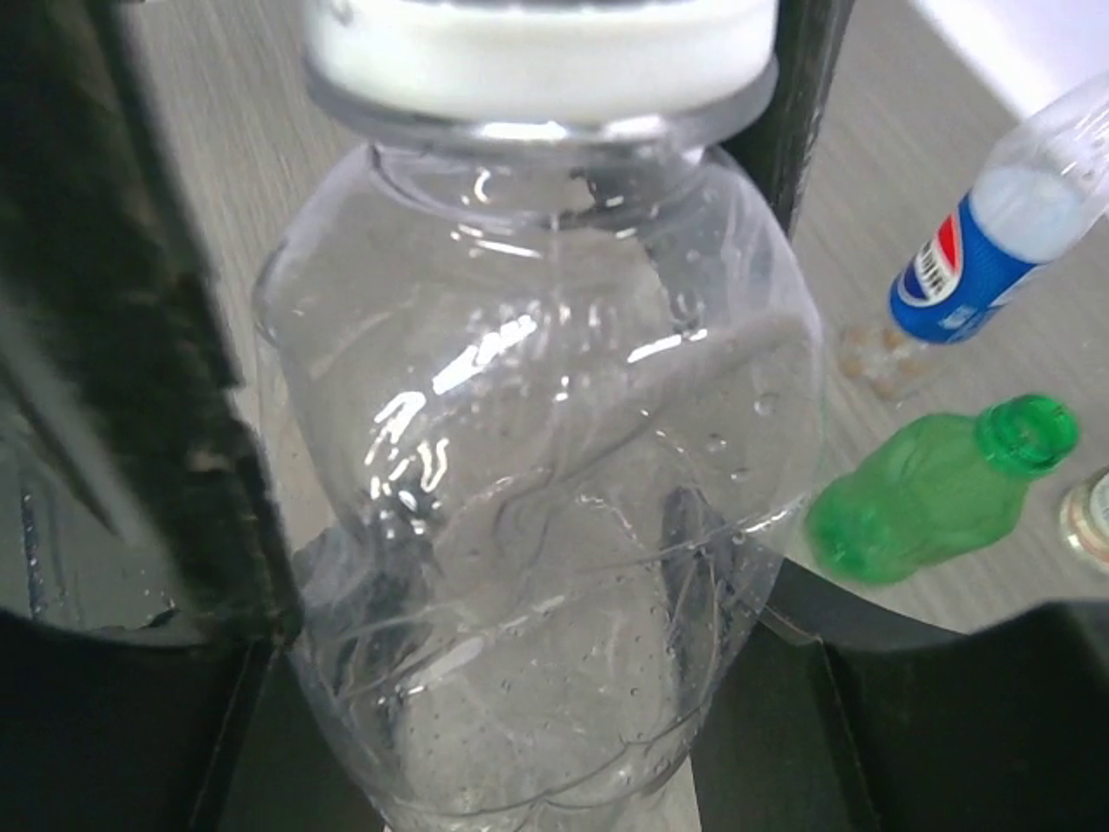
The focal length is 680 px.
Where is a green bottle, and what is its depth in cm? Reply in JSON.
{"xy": [938, 494], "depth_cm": 27.8}
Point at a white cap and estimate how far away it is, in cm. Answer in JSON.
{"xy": [544, 61], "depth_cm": 7.6}
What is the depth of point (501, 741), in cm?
7.0
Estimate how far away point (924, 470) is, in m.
0.283
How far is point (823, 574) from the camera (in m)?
0.377
